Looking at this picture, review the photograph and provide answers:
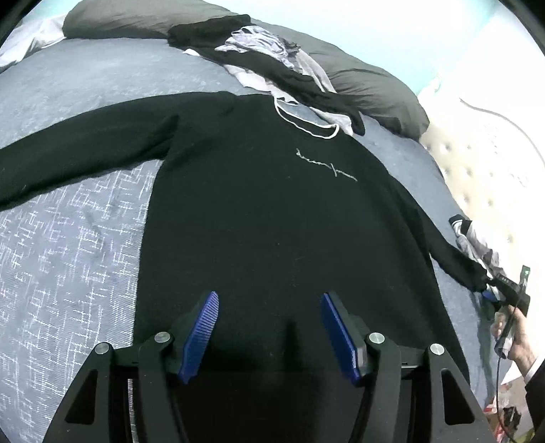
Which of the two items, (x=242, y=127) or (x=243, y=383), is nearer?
(x=243, y=383)

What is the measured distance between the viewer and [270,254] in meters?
0.189

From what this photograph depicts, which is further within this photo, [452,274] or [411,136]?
[411,136]

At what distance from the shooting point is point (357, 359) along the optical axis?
6.4cm

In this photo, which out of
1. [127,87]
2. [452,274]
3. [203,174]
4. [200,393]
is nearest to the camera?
[200,393]

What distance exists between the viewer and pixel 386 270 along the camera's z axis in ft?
0.813

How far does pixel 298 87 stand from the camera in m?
0.526

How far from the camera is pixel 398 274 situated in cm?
25.5

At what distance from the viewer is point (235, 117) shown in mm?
284

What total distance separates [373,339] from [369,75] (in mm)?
1078

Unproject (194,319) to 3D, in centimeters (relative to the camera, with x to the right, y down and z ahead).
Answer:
(-3.4, 4.3, 8.6)

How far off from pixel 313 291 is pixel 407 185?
540 mm

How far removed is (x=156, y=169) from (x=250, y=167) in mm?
101

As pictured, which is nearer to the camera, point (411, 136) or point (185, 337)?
point (185, 337)

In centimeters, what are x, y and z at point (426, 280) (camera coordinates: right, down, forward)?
(23.0, 8.3, 26.0)

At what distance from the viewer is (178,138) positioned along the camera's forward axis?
20.1 centimetres

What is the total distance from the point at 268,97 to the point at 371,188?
26.5 cm

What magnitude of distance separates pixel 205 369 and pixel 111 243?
0.118 meters

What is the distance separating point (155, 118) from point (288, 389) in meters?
0.288

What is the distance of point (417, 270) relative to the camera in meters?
0.270

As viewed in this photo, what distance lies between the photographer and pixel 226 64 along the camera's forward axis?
48.4 cm

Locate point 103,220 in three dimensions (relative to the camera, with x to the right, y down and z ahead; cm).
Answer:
(-13.9, -0.3, 14.1)

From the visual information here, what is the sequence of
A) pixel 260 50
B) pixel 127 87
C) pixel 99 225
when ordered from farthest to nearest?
1. pixel 260 50
2. pixel 127 87
3. pixel 99 225
